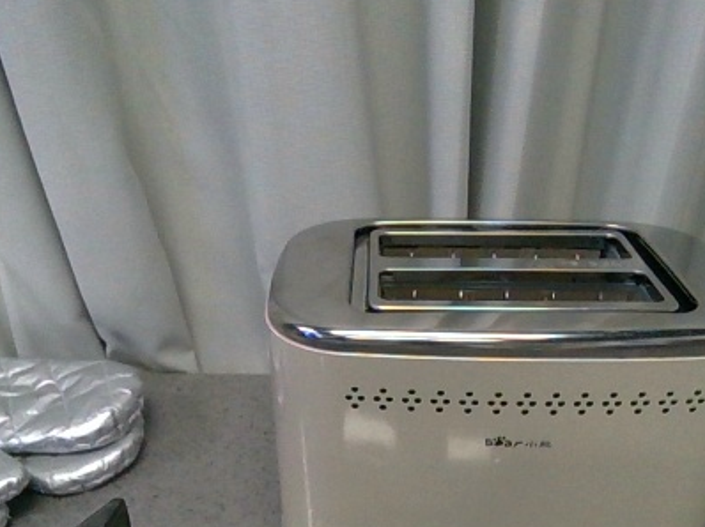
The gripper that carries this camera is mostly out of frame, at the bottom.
### How far into the scene is the toaster, counting from the camera?
33.0 cm from the camera.

### so is the toaster left of the tool tip or what
No

